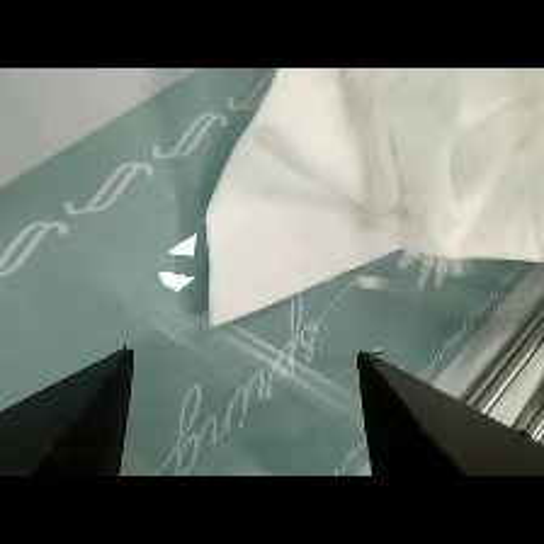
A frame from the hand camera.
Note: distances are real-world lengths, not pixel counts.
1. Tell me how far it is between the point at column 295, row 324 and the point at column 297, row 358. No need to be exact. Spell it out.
two centimetres
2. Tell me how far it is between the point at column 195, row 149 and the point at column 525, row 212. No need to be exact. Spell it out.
nineteen centimetres
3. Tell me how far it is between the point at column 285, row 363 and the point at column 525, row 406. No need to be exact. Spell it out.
thirty-seven centimetres
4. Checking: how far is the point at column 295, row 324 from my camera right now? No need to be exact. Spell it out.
twenty-seven centimetres
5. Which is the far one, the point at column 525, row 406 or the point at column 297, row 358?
the point at column 525, row 406
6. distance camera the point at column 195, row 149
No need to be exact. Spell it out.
twenty centimetres
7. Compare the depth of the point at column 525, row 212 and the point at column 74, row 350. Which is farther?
the point at column 525, row 212
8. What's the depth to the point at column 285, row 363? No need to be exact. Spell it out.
twenty-seven centimetres
